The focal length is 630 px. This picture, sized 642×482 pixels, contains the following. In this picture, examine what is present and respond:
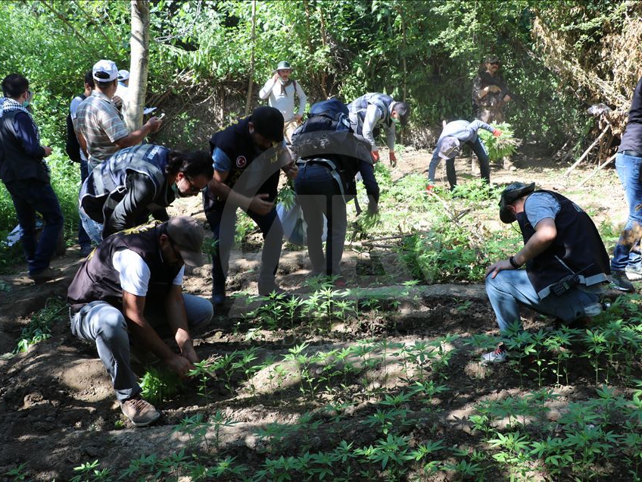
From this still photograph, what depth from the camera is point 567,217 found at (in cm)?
373

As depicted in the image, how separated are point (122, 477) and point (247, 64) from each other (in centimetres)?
1044

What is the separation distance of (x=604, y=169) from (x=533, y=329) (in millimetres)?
6747

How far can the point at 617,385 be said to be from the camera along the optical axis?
3.75m

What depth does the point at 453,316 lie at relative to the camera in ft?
15.9

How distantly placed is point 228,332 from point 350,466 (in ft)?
6.62

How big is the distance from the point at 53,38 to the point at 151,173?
9.97m

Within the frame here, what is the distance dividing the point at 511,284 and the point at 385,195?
13.0ft

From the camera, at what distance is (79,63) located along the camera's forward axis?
480 inches

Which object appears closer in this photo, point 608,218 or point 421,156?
point 608,218

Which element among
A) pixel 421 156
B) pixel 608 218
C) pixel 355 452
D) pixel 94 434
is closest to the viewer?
pixel 355 452

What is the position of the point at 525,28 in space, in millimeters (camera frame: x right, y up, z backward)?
(3806, 3946, -11568)

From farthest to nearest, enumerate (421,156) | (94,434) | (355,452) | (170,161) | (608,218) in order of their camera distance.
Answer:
(421,156), (608,218), (170,161), (94,434), (355,452)

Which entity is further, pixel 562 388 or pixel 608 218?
pixel 608 218

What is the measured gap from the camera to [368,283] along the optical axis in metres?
5.62

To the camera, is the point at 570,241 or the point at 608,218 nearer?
the point at 570,241

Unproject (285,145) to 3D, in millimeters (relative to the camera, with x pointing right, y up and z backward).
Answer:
(-285, 769, -5071)

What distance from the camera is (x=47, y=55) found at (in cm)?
1216

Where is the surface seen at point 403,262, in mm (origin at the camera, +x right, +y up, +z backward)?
(758, -199, -5759)

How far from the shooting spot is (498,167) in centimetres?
1124

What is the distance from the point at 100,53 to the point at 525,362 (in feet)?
35.6

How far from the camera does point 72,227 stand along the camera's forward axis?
8.24 meters

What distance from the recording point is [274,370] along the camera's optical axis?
4036mm
